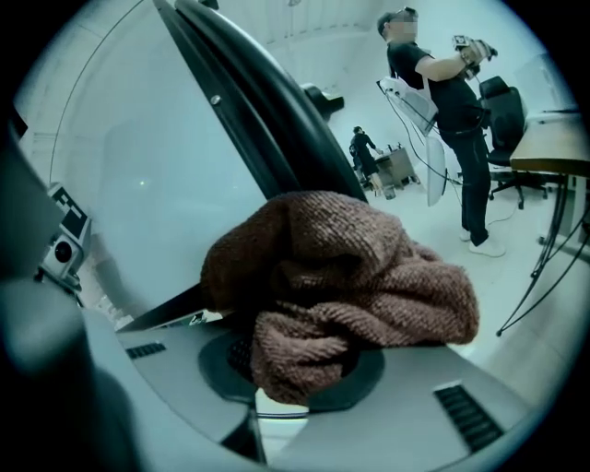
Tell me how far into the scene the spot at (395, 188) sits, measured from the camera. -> 2.476 meters.
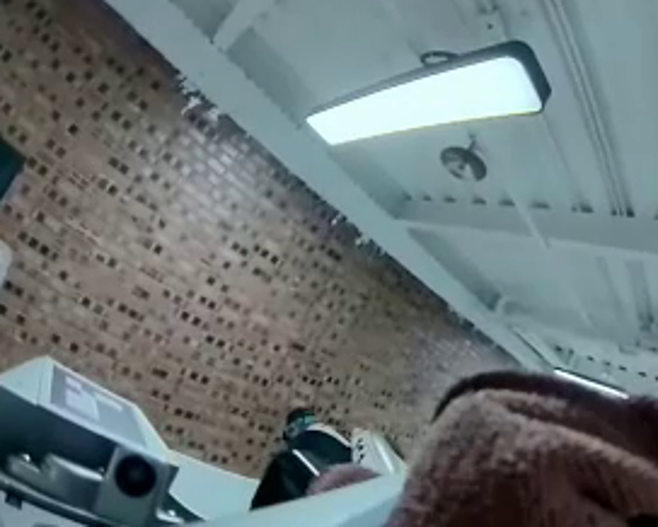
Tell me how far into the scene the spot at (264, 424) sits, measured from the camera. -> 2.486 meters.
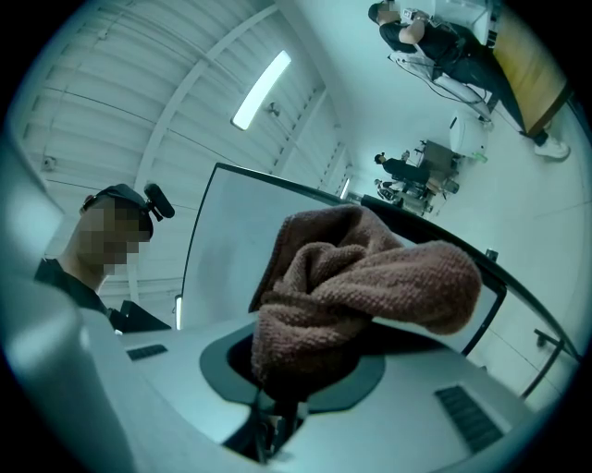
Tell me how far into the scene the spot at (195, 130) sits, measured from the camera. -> 1.094 meters.
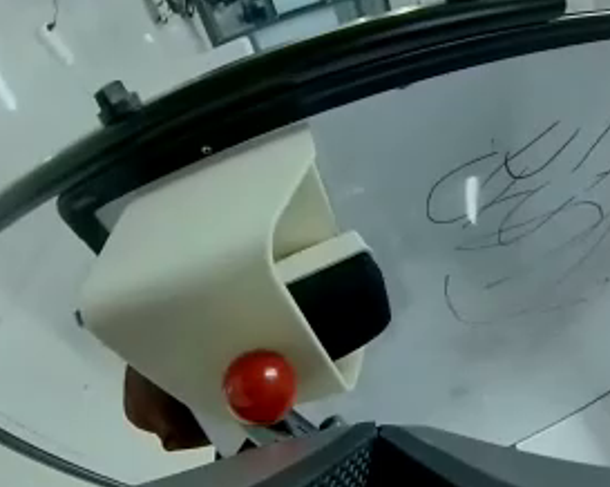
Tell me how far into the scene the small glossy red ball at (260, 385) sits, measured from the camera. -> 0.125 meters.
